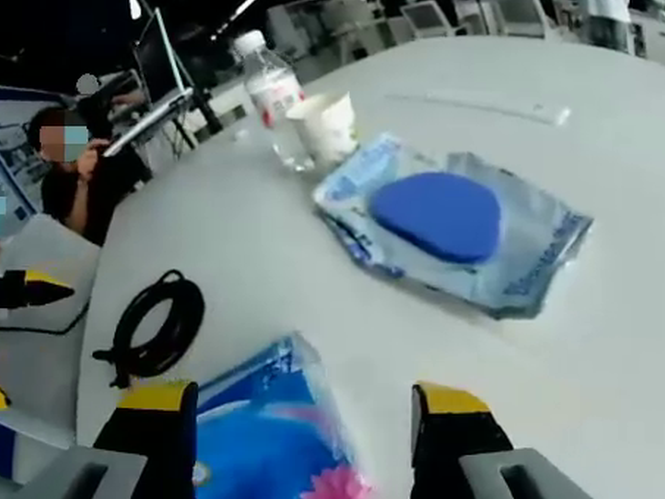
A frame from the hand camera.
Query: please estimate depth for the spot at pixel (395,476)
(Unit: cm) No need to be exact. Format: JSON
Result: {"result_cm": 11}
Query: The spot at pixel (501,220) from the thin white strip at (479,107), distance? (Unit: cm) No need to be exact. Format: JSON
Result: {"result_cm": 24}
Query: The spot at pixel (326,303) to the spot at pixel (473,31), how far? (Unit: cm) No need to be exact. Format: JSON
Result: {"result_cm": 374}
